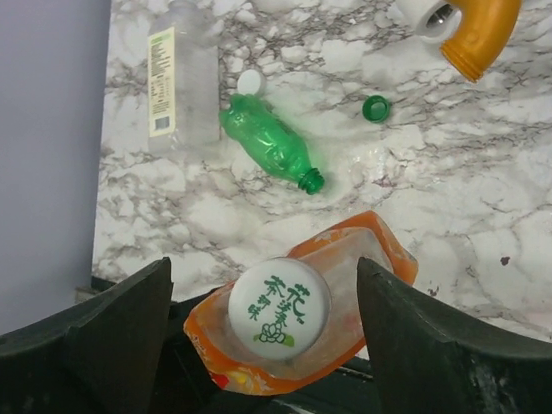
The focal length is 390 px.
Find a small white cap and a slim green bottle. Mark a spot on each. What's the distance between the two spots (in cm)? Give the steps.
Small white cap: pixel (280, 300), depth ≈ 11.2 cm
Slim green bottle: pixel (269, 141), depth ≈ 46.7 cm
Gap in the image plane ≈ 11.6 cm
Depth gap = 46.7 - 11.2 = 35.5 cm
Straight-line distance = √(gap in the image plane² + depth gap²) = √(11.6² + 35.5²) = 37.3 cm
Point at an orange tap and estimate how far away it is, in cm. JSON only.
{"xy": [489, 1], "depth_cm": 13.5}
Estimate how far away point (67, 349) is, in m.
0.077
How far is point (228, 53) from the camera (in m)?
0.563
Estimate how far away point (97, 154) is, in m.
0.745
